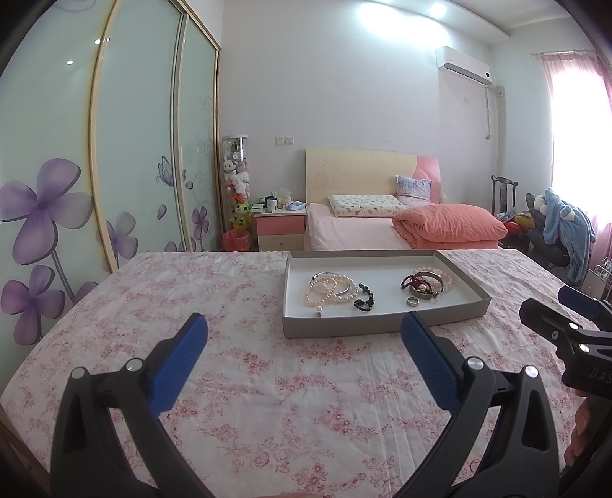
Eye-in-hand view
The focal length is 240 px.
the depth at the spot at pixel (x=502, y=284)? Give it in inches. 15in or so.
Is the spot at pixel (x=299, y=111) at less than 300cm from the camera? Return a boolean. True
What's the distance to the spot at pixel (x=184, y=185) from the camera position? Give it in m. It's about 1.50m away.
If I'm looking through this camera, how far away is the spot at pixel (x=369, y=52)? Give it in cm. Roughly 177cm from the viewpoint.
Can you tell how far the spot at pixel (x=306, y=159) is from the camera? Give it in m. Maybe 2.16m.
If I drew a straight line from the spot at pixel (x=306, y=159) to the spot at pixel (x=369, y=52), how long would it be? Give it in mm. Roughly 1459mm.
